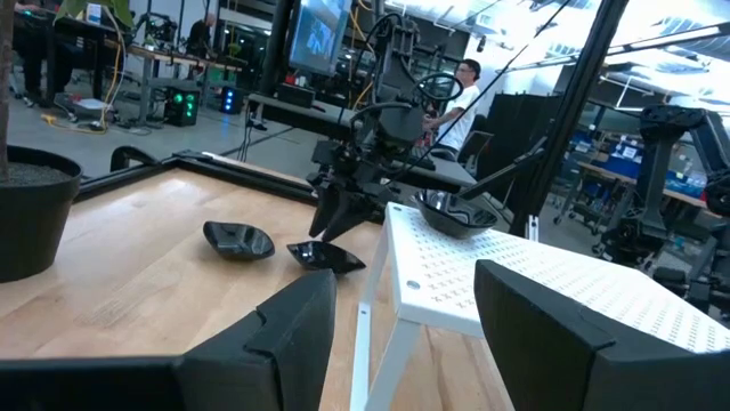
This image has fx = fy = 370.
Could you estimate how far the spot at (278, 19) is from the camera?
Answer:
Roughly 106.7 cm.
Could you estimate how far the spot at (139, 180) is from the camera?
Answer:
Roughly 62.8 cm.
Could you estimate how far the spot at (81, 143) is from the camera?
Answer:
Roughly 314.5 cm.
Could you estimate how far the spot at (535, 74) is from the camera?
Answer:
Roughly 433.1 cm.
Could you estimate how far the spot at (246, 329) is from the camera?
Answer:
Roughly 6.7 cm.
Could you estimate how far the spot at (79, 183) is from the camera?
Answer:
Roughly 35.2 cm.
